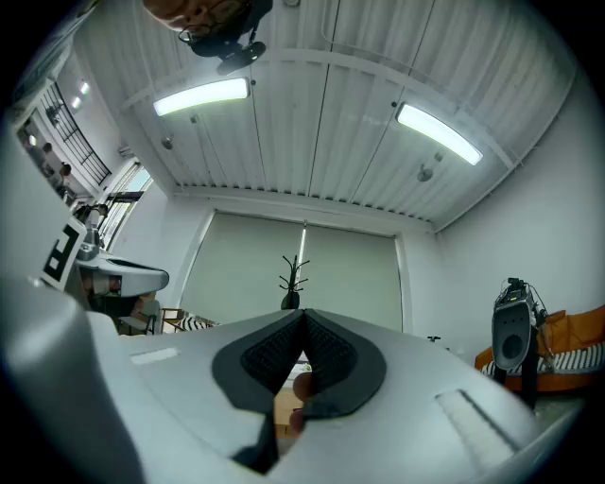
How much distance separates the camera from the spot at 331,228? A rough figure will do.

approximately 245 centimetres

Give the depth of the spot at 274,202 relative to the camera. A rough figure will do.

approximately 228 centimetres

Along the viewing direction, how far away is the spot at 296,186? A rough figure will do.

approximately 220 centimetres

So how far away from us is the spot at 207,267 in this picture? A rough figure will do.

approximately 195 centimetres

camera to the spot at 198,250 distance pls
A rough figure will do.

approximately 207 centimetres

Estimate the camera's range to the spot at 188,182. A rough figure will do.

approximately 226 centimetres

How far from the camera would you say the spot at 380,260 is? A rough figure will do.

approximately 224 centimetres

